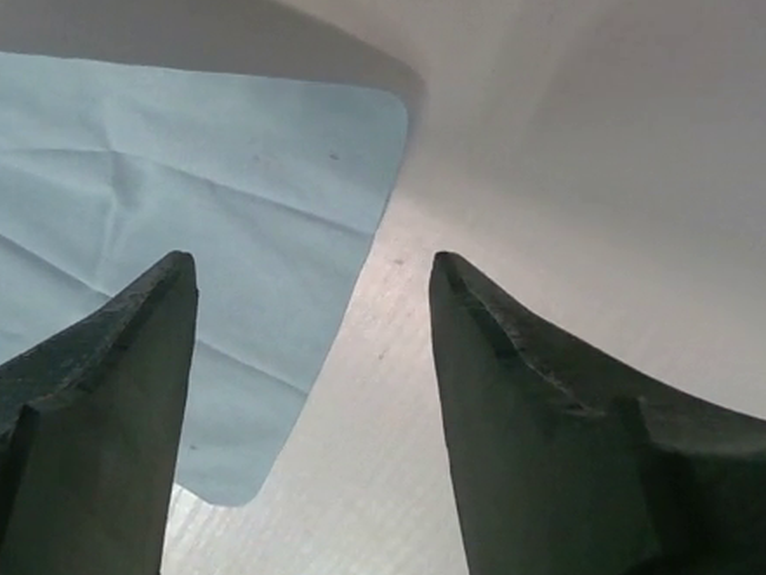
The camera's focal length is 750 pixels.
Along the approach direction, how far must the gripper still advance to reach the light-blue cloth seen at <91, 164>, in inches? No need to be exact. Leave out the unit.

2

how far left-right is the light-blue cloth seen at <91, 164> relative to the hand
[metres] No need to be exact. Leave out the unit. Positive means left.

0.06

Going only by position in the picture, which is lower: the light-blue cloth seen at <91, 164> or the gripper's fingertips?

the gripper's fingertips

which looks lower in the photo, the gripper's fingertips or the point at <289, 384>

the point at <289, 384>

